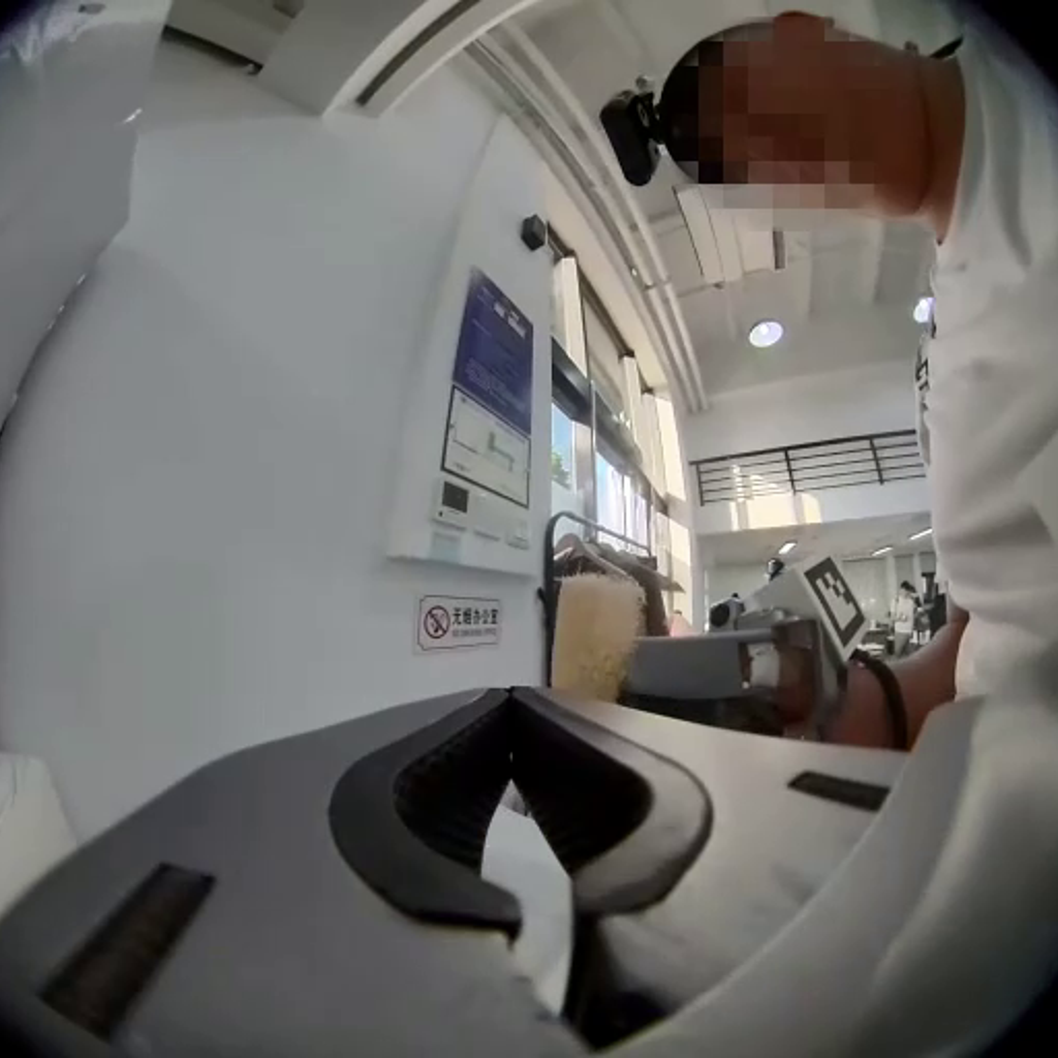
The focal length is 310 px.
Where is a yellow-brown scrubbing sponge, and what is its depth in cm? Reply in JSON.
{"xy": [600, 612], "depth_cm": 14.5}
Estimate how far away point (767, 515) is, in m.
3.883
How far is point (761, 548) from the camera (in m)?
4.413
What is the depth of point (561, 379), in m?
1.797
